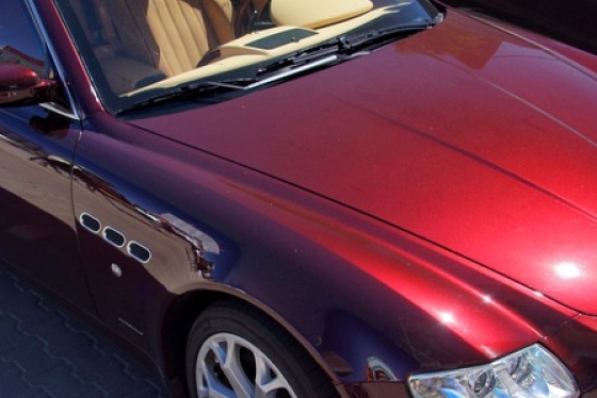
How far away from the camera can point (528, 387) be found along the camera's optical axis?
2914 millimetres

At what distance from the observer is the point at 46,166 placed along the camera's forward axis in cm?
389

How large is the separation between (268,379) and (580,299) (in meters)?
0.93

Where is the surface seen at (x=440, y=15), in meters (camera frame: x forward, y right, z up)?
(4.58, 0.58, 0.75)

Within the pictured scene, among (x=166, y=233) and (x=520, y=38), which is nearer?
(x=166, y=233)

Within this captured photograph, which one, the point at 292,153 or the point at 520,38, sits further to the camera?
the point at 520,38

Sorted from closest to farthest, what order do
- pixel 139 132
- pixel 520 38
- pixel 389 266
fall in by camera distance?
pixel 389 266, pixel 139 132, pixel 520 38

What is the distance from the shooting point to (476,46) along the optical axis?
430 cm

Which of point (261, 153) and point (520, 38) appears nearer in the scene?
point (261, 153)

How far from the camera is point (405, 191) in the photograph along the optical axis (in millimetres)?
3338

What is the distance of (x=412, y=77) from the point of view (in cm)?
398

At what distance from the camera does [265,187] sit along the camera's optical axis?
133 inches

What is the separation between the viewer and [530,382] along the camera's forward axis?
9.57 feet

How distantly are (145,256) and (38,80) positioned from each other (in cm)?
75

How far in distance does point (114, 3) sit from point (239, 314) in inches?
55.6

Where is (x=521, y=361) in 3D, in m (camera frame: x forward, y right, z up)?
(2.91, 0.58, -0.42)

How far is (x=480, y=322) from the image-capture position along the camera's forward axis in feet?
9.55

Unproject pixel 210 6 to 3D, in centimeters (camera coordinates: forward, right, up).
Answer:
(436, -34, 75)

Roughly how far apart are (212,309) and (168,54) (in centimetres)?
109

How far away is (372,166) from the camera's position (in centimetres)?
346

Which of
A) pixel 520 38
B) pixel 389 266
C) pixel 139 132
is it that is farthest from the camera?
pixel 520 38

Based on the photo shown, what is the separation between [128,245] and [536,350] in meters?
1.40

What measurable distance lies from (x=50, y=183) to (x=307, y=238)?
1.17m
